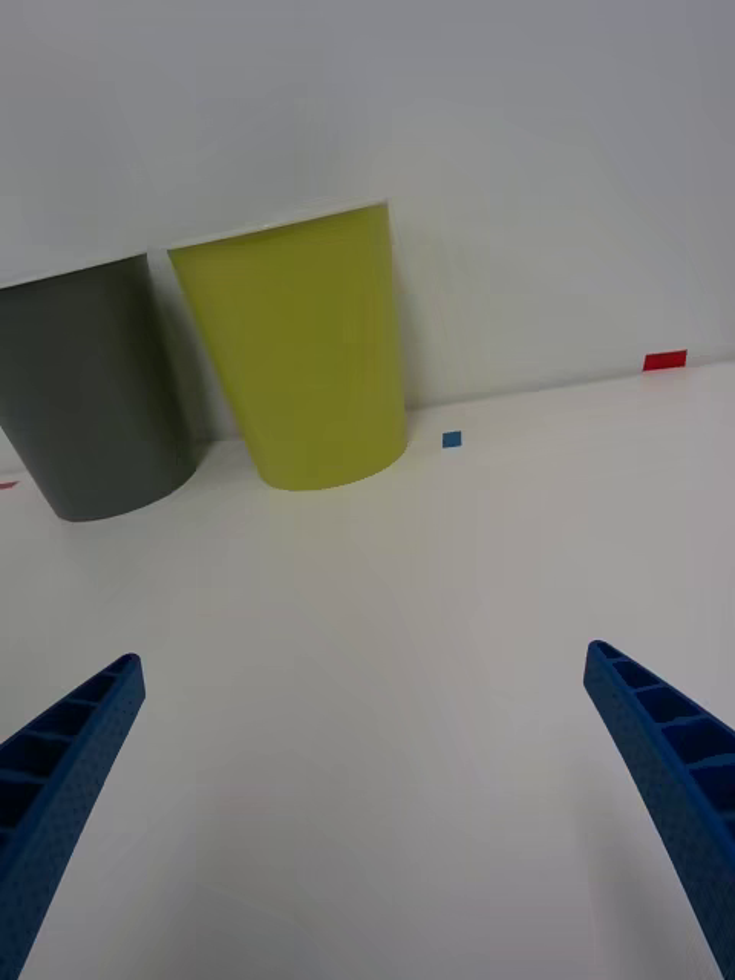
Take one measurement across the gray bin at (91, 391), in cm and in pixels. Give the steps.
Real size ≈ 22.5 cm
Edges: (50, 278), (135, 509)
Size in pixels = √((135 - 50)² + (509 - 278)²) = 246 px
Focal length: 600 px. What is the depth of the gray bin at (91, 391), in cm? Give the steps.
Depth = focal length · real size / size in pixels = 600 · 22.5 / 246 = 54.9 cm
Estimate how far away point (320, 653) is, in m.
0.360
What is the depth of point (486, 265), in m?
0.614
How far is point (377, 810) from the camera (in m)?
0.262
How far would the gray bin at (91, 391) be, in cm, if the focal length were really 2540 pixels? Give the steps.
Depth = focal length · real size / size in pixels = 2540 · 22.5 / 246 = 232.3 cm
